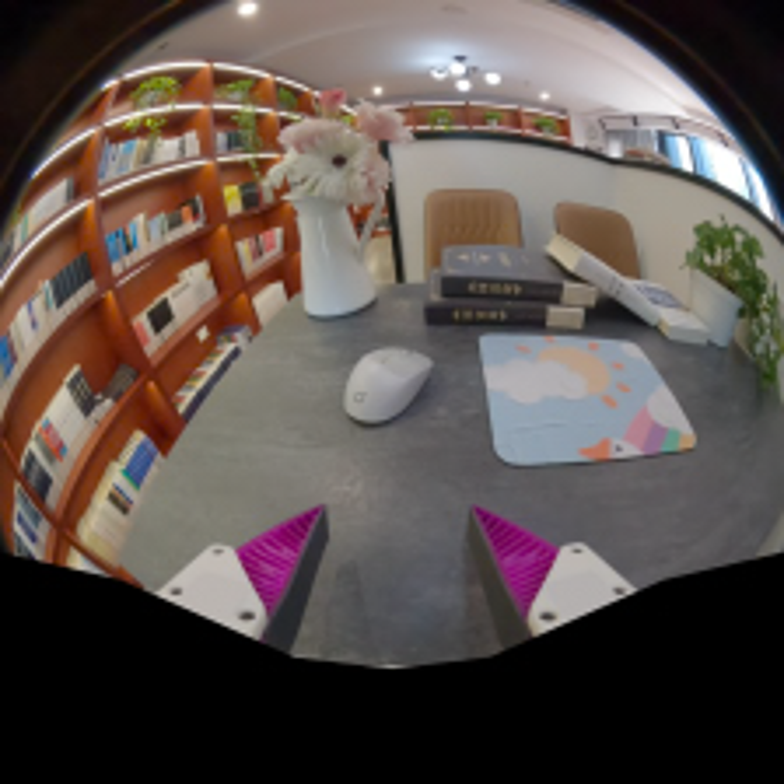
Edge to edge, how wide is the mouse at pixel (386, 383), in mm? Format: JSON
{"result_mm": 61}
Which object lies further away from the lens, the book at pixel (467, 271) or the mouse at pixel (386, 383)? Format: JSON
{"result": "book"}
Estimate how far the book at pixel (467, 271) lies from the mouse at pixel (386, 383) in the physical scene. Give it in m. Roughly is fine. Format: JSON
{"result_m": 0.23}
